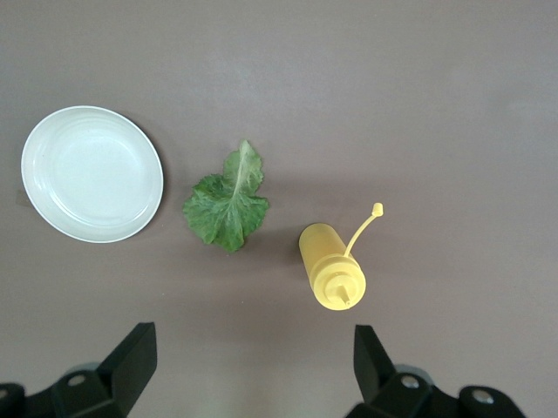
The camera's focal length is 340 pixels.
[request] Of the glossy yellow plastic squeeze bottle near x=337, y=280 or the leaf, which would a right-moving sweep hit last?
[reply] the glossy yellow plastic squeeze bottle
[request] If this photo were rotated a quarter turn clockwise, would the leaf end up below or above the glossy yellow plastic squeeze bottle near x=337, y=280?
[reply] above
[request] Should someone behind the camera, looking the same way, grab the cream plate near x=91, y=171 with their right or left hand if they want to reach across their body?
[reply] right
